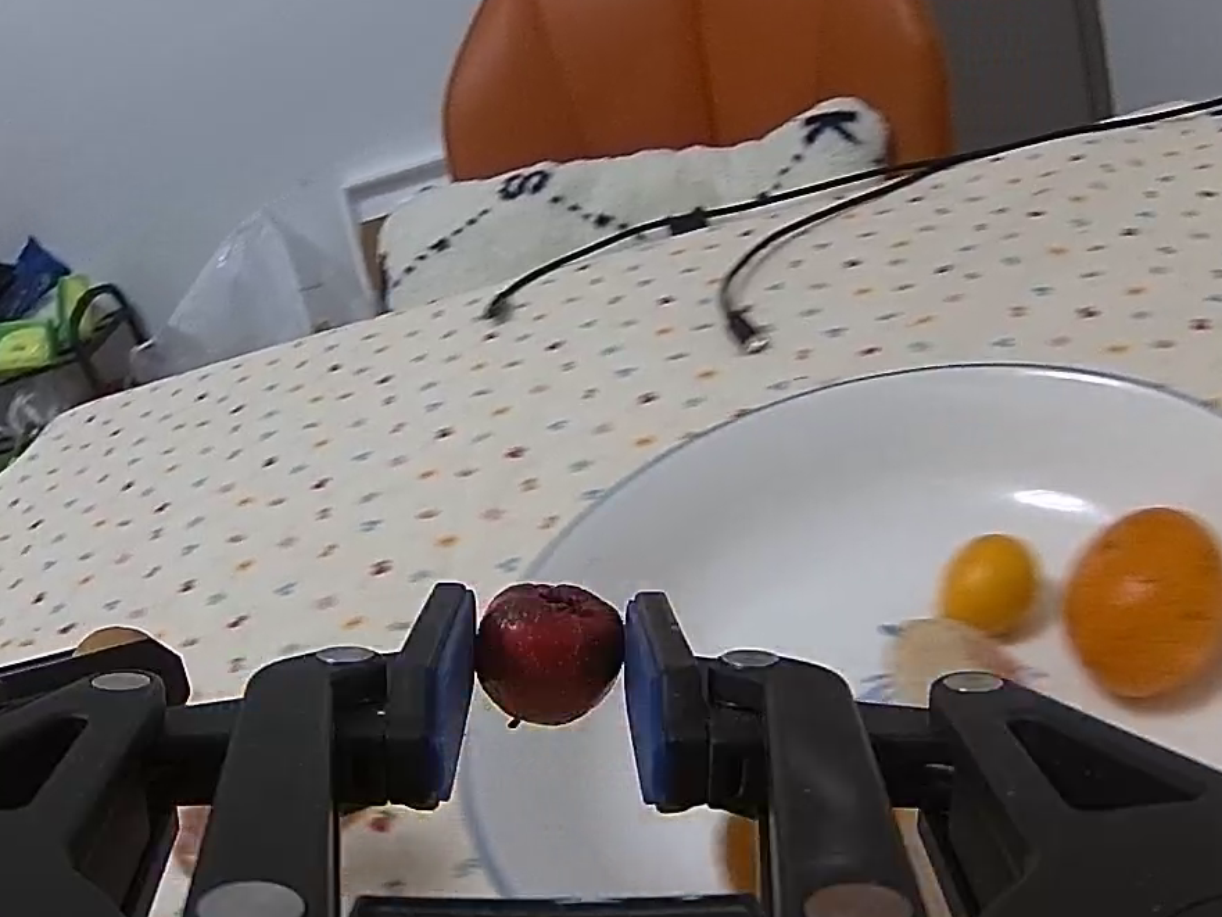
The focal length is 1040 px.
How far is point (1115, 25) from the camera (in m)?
1.521
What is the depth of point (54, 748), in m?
0.081
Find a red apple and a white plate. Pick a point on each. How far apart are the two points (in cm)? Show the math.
Red apple: pixel (545, 658), depth ≈ 12.4 cm
White plate: pixel (807, 526), depth ≈ 28.5 cm
Gap in the image plane ≈ 7.2 cm
Depth gap = 28.5 - 12.4 = 16.1 cm
Distance = √(gap in the image plane² + depth gap²) = √(7.2² + 16.1²) = 17.6 cm
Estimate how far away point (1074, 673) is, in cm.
21.8
